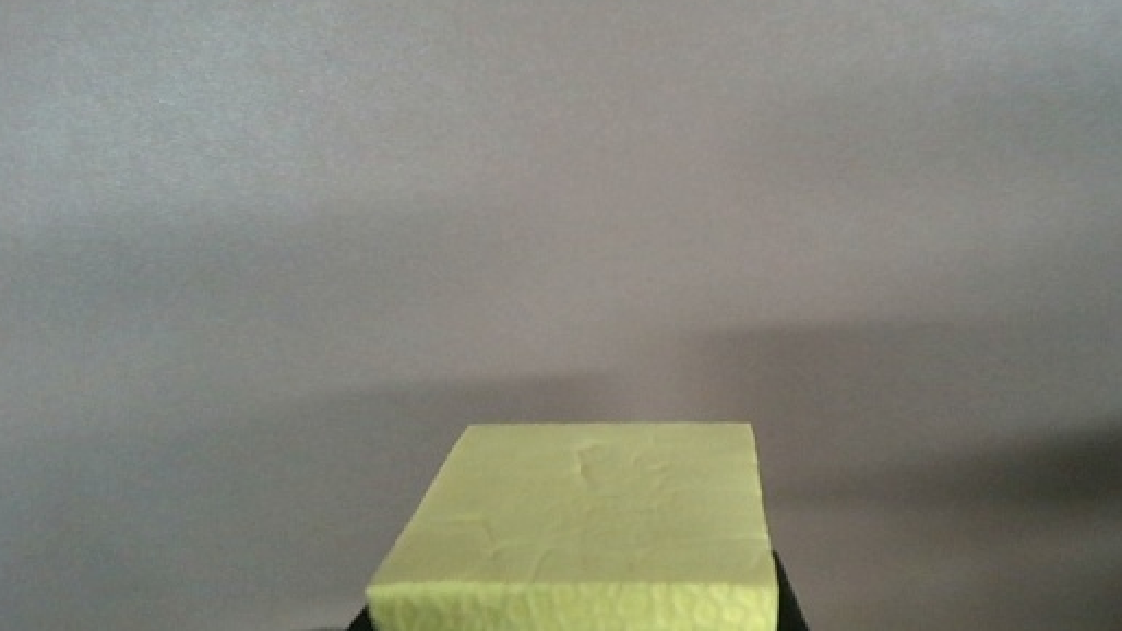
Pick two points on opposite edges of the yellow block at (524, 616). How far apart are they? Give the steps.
Actual size ~ 5.9 cm
Edges: (372, 616), (776, 616)
Size in the image = 776 - 372 = 404 px
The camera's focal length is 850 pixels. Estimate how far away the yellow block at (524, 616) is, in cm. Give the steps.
Distance from the camera = focal length * actual size / size in the image = 850 * 5.9 / 404 = 12.4 cm
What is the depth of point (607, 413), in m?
0.274
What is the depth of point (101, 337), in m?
0.272
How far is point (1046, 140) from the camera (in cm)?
25.2
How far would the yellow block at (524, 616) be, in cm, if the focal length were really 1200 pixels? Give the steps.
Distance from the camera = focal length * actual size / size in the image = 1200 * 5.9 / 404 = 17.5 cm
